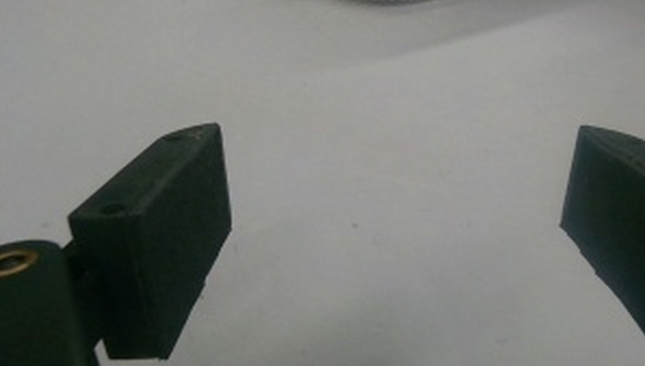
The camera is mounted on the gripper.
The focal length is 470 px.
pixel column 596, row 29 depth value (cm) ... 28.1
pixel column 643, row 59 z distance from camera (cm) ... 25.8
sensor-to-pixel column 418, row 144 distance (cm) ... 20.2
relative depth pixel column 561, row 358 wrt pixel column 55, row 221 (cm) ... -3.5
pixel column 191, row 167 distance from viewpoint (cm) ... 9.1
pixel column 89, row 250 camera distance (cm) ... 7.5
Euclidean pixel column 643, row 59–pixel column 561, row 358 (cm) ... 21.2
